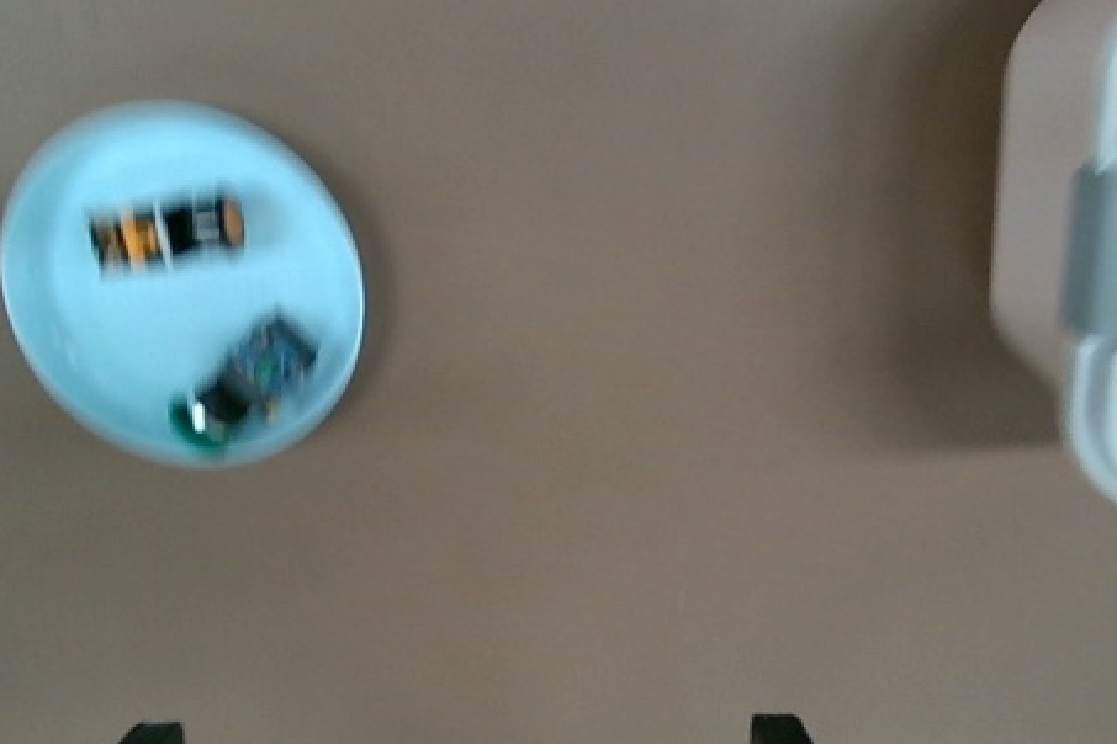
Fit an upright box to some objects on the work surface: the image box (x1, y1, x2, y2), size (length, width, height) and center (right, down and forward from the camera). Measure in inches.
light blue plate: [0, 101, 365, 466]; [7.2, 7.2, 0.7]; [-7.6, -1.7, 19.4] in

